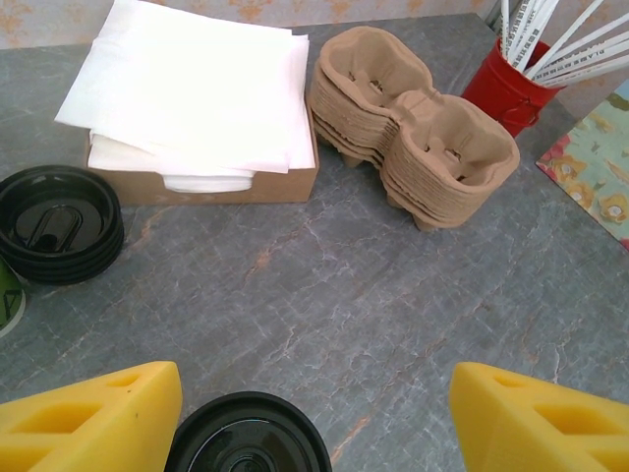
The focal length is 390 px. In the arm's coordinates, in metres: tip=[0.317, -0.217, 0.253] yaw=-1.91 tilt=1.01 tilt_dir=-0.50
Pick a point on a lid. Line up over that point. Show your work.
Lid: at (248, 442)
Going straight down, the gripper lands at: (257, 425)
Error right in the image ≈ -0.004 m
Error up in the image ≈ -0.008 m
Image right, in the arm's axes = (cos(yaw), sin(yaw)) = (cos(-1.91), sin(-1.91)) = (-0.333, -0.943)
Image up, in the arm's axes = (-sin(yaw), cos(yaw)) = (0.943, -0.333)
Move = error right × image right + error up × image up = -0.004 × (-0.333, -0.943) + (-0.008) × (0.943, -0.333) = (-0.006, 0.006) m
Goal = tip + move = (0.317, -0.217) + (-0.006, 0.006) = (0.311, -0.211) m
Length of the move = √((-0.006)² + 0.006²) = 0.008 m
Lined up to begin with (within 0.02 m)? 0.008 < 0.02, so yes
